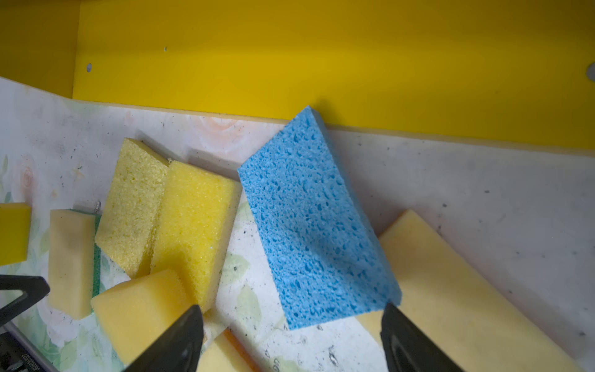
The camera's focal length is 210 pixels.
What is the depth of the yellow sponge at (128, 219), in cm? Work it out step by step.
Physical size ≈ 12.7 cm
Edges: (120, 266), (142, 143)
Size in the image = sqrt((142 - 120)^2 + (266 - 143)^2) = 125 px
Depth = focal length * physical size / size in the image = 210 * 12.7 / 125 = 21.3 cm
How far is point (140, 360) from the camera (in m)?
0.062
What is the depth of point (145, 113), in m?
0.230
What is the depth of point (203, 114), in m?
0.205
